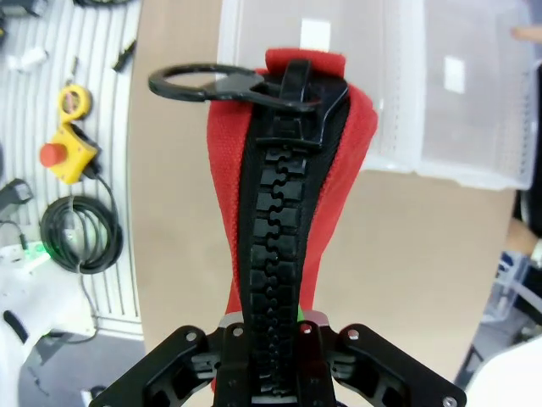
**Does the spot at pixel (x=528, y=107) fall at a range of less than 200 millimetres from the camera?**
No.

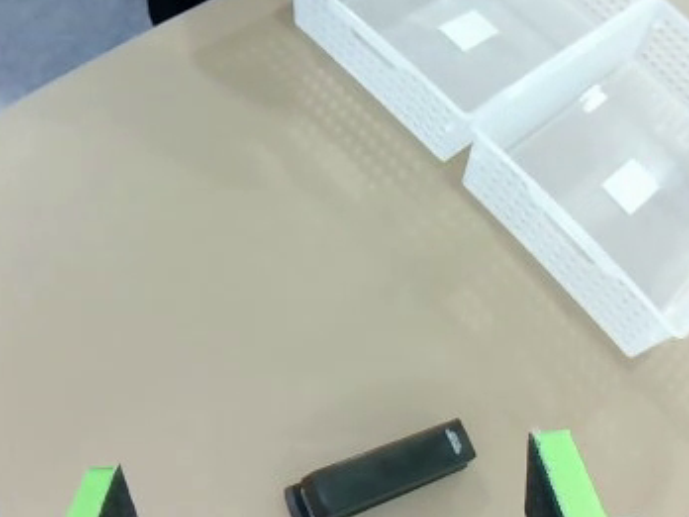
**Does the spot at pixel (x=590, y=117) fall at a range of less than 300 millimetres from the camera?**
No.

